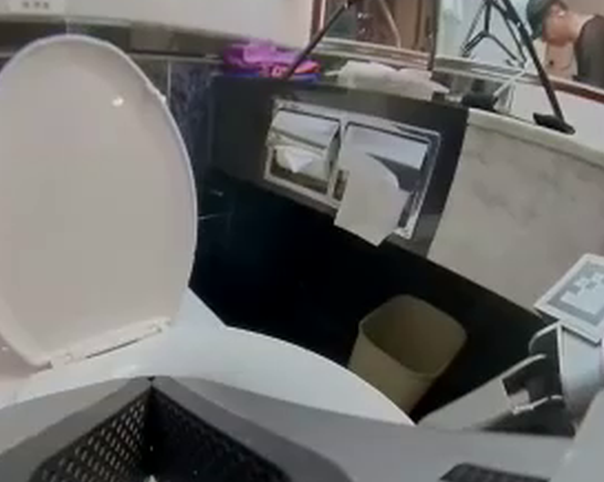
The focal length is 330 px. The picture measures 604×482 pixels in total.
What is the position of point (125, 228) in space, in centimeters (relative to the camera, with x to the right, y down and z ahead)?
(-24.7, -1.5, 43.1)

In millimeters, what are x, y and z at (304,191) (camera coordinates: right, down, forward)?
(6, -94, 661)

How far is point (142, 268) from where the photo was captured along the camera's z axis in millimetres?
468

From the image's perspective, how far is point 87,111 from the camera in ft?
1.152

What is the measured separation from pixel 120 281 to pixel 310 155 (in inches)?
15.82

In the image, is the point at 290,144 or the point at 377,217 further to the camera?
the point at 290,144

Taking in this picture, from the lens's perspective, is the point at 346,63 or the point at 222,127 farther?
the point at 346,63

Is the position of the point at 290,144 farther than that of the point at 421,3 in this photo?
No

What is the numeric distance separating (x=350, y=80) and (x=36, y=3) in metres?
0.696

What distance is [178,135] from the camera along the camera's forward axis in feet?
1.502

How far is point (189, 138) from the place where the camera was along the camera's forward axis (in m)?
0.726

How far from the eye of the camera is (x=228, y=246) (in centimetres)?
100.4

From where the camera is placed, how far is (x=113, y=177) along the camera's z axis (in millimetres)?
402

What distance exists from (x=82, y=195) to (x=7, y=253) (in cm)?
12.8

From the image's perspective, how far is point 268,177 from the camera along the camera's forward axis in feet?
2.312

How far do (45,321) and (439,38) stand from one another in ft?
3.756

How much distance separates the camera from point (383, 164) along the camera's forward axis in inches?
21.99

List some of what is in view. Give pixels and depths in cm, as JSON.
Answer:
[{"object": "lid", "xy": [78, 189], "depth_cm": 36.3}, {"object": "waste bin", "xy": [410, 348], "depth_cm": 96.3}]
